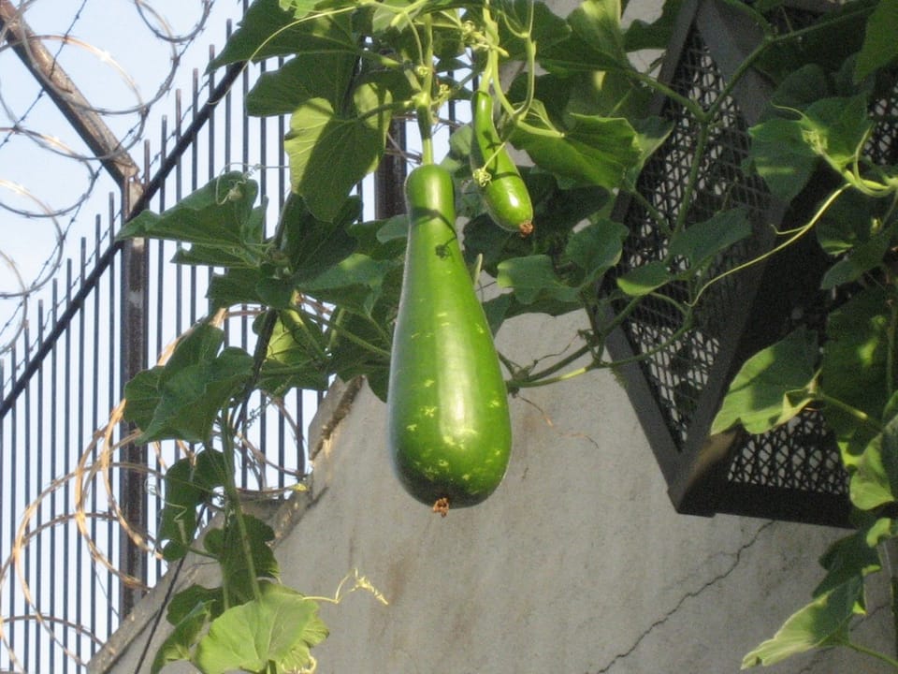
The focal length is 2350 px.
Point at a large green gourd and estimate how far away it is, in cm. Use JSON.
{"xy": [443, 364], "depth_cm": 218.9}
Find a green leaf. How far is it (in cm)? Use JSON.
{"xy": [863, 367], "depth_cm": 253.3}
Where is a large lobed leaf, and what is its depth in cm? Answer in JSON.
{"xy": [187, 388], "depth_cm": 284.5}
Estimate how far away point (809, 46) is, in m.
2.570
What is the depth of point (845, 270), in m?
2.490
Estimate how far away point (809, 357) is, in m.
2.489
